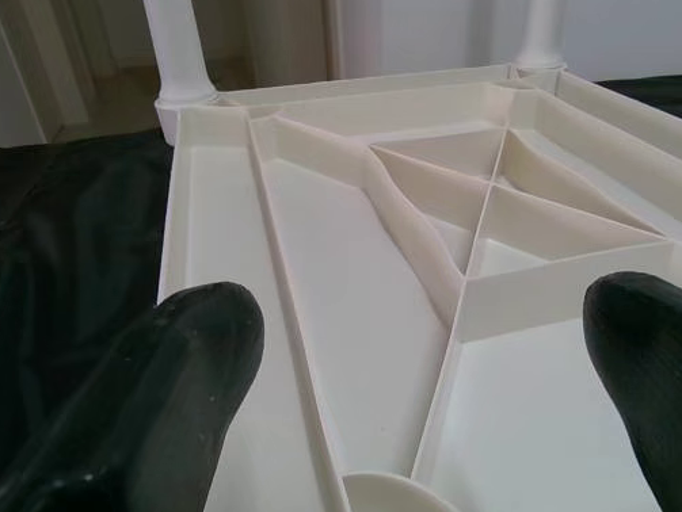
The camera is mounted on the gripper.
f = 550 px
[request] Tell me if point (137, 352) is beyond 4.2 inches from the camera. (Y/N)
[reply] N
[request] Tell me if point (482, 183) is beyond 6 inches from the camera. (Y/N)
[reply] Y
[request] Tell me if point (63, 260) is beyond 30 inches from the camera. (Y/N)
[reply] N
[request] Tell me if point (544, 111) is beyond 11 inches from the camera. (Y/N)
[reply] Y
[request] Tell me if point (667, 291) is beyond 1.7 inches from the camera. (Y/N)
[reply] Y
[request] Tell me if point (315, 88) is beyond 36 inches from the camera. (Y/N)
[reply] N
